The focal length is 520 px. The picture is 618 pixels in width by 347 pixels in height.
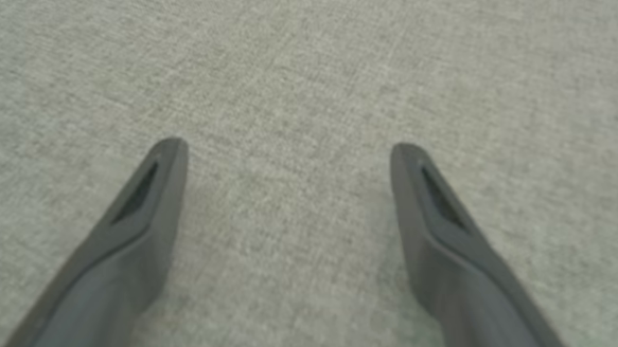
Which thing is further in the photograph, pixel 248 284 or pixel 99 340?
pixel 248 284

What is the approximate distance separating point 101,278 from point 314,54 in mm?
91

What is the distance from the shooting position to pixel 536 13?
0.17 m

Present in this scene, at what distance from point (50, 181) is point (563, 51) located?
0.479ft

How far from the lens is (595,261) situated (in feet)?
0.35

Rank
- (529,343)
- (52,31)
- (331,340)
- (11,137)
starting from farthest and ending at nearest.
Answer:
1. (52,31)
2. (11,137)
3. (331,340)
4. (529,343)

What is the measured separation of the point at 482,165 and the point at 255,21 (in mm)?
78

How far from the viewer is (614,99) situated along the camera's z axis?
14.2cm

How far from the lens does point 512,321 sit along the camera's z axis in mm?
70

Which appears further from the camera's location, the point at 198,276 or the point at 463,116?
the point at 463,116

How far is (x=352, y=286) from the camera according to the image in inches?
3.82

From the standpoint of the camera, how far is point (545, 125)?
0.13m

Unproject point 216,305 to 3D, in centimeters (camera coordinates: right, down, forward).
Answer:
(-1.6, 2.3, 9.2)

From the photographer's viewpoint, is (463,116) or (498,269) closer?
(498,269)

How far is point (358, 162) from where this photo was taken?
0.386 feet

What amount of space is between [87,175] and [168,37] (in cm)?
5.2

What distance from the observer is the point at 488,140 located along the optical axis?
12.6cm

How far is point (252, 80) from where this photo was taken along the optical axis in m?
0.13

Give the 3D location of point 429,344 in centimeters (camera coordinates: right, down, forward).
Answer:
(2.1, 2.9, 9.1)

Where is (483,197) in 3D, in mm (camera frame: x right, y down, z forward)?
(38, 5, 114)

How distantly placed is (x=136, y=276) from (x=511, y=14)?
0.15 meters

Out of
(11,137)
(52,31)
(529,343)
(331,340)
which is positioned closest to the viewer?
(529,343)

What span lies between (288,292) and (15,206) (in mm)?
57
